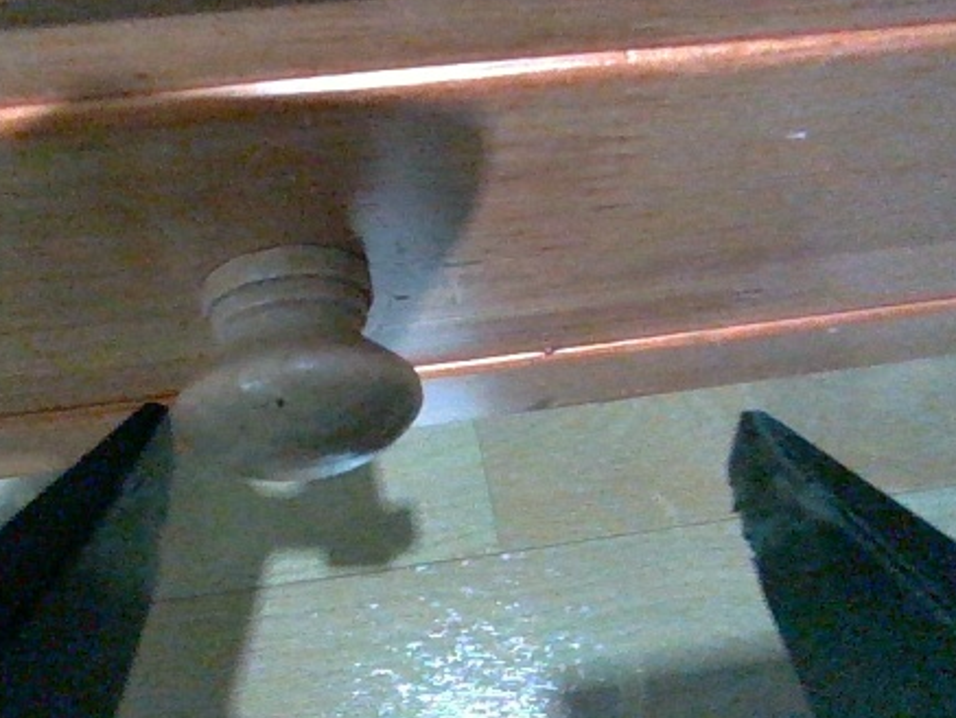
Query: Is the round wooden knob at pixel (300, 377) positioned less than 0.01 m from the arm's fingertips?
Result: nope
